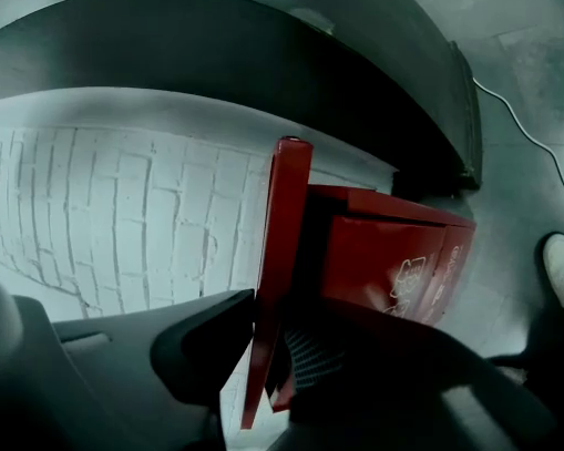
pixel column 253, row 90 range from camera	254 mm
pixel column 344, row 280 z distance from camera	112 mm
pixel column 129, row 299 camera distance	287 mm
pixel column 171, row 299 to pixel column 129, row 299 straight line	104 mm
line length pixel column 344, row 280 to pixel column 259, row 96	329 mm
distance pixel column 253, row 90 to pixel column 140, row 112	221 mm
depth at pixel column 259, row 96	263 mm
